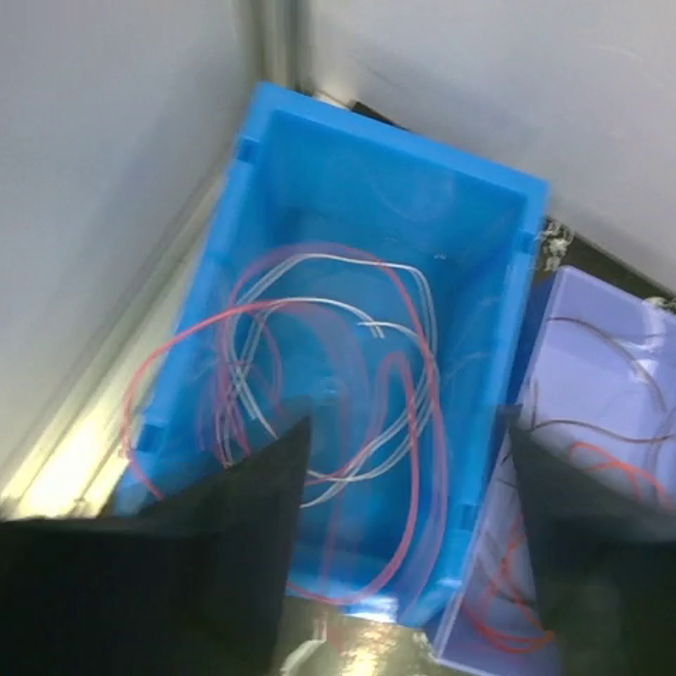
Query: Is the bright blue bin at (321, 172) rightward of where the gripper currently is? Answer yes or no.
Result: no
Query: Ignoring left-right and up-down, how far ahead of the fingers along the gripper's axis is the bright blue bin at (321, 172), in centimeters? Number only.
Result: 18.8
